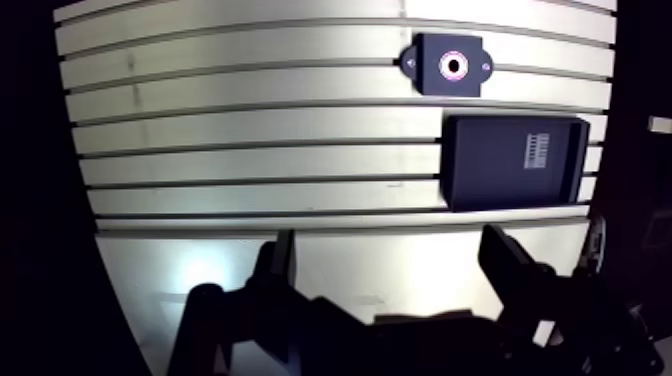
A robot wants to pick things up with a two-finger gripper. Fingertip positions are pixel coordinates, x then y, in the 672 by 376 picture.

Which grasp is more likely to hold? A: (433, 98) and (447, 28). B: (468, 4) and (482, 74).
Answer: A

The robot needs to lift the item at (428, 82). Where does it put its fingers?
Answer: [[438, 99], [439, 26]]

